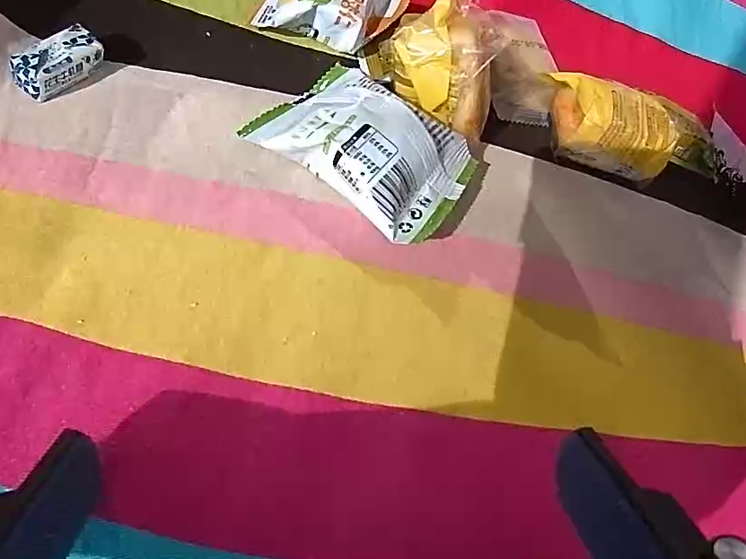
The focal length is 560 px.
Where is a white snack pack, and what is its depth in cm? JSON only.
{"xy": [380, 152], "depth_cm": 17.1}
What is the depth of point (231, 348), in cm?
14.1
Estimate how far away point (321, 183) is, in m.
0.19
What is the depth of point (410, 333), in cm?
15.6
